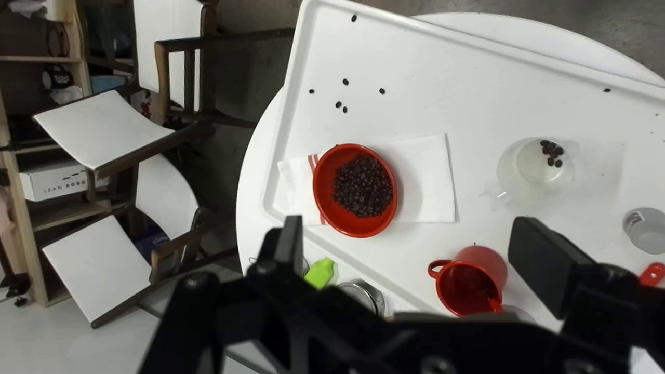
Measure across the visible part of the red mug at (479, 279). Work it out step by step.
Physical size ≈ 10.3 cm
Endpoints: (436, 284), (506, 276)
Apparent size = sqrt((506 - 436)^2 + (284 - 276)^2) = 70 px
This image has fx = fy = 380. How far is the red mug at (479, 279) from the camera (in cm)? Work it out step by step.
Distance = focal length * physical size / apparent size = 380 * 10.3 / 70 = 55.9 cm
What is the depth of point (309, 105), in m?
0.721
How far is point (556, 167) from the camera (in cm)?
51.4
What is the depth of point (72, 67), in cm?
172.2
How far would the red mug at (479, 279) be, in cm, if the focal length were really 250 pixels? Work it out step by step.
Distance = focal length * physical size / apparent size = 250 * 10.3 / 70 = 36.8 cm
